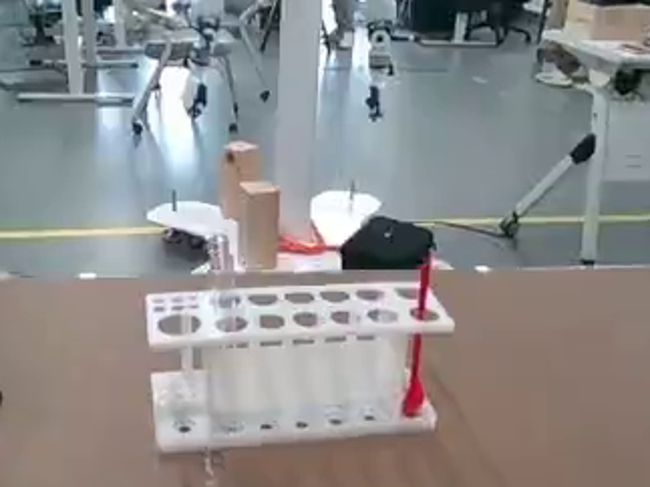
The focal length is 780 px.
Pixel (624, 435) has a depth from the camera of 2.0 ft.
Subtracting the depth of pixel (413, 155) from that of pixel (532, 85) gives 5.5 ft.
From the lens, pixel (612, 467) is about 1.9 ft away.
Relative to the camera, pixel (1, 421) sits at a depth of 1.9 ft.
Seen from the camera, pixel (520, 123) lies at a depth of 15.0 ft.
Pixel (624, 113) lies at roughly 8.3 ft from the camera.
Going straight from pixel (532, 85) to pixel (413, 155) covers 6.7 ft.
